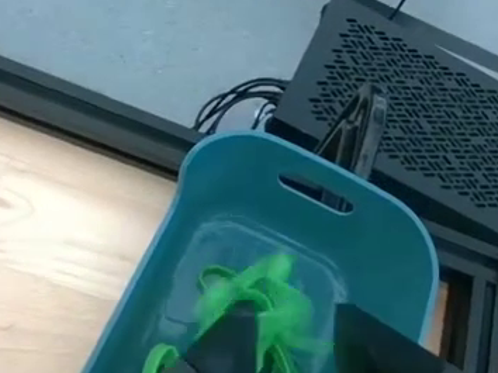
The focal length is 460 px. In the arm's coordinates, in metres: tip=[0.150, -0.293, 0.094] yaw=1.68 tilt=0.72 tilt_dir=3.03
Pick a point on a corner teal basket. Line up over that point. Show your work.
Corner teal basket: pixel (241, 218)
Where the gripper would land: (238, 355)
Gap right in the picture ~ -0.001 m
Gap up in the picture ~ 0.062 m
Picture right, in the arm's axes = (cos(yaw), sin(yaw)) = (cos(1.68), sin(1.68)) = (-0.109, 0.994)
Picture up, in the arm's axes = (-sin(yaw), cos(yaw)) = (-0.994, -0.109)
Move = gap right * picture right + gap up * picture up = -0.001 * (-0.109, 0.994) + 0.062 * (-0.994, -0.109) = (-0.062, -0.008) m
Target = tip + move = (0.150, -0.293) + (-0.062, -0.008) = (0.088, -0.301) m
Distance to move = sqrt((-0.062)**2 + (-0.008)**2) = 0.063 m
Lined up already (within 0.02 m)? 0.063 >= 0.02, so no
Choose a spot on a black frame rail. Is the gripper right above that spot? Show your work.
Black frame rail: pixel (494, 275)
Where the gripper would land: (238, 355)
Gap right in the picture ~ 0.126 m
Gap up in the picture ~ 0.040 m
Picture right, in the arm's axes = (cos(yaw), sin(yaw)) = (cos(1.68), sin(1.68)) = (-0.109, 0.994)
Picture up, in the arm's axes = (-sin(yaw), cos(yaw)) = (-0.994, -0.109)
Move = gap right * picture right + gap up * picture up = 0.126 * (-0.109, 0.994) + 0.040 * (-0.994, -0.109) = (-0.053, 0.121) m
Target = tip + move = (0.150, -0.293) + (-0.053, 0.121) = (0.097, -0.172) m
Distance to move = sqrt((-0.053)**2 + 0.121**2) = 0.132 m
Lined up (within 0.02 m)? 0.132 >= 0.02, so no
